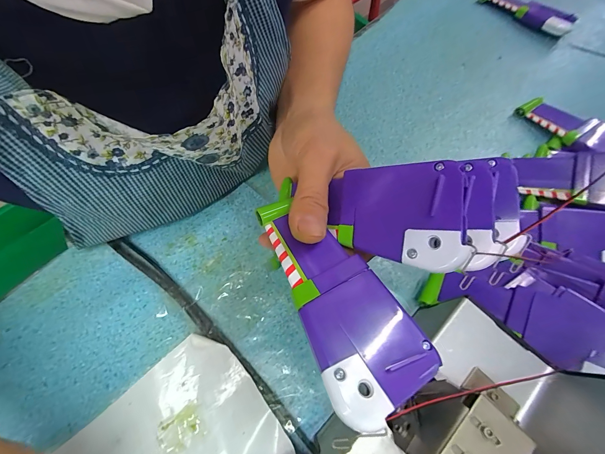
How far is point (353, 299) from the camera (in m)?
0.150
